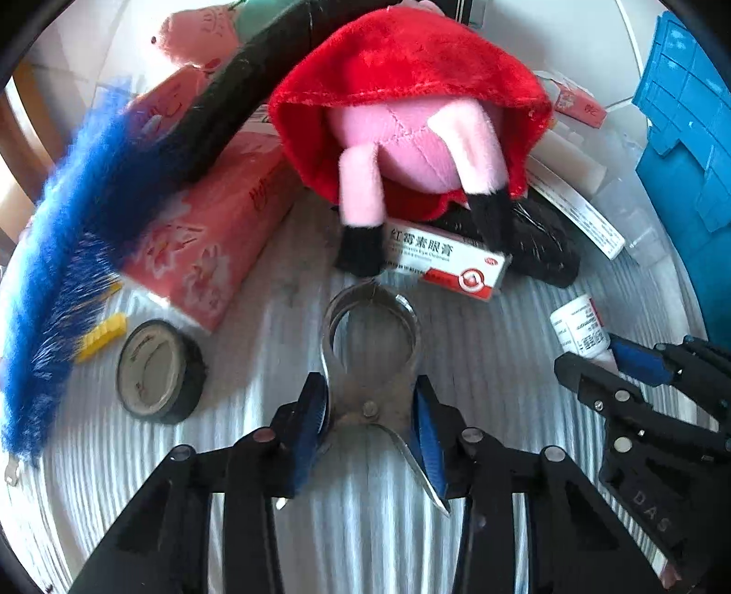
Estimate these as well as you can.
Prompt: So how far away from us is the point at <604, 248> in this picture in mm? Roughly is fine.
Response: 126

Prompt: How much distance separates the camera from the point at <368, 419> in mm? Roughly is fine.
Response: 94

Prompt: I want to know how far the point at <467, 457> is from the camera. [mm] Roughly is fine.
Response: 65

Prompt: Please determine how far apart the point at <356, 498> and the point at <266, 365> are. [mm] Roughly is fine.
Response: 74

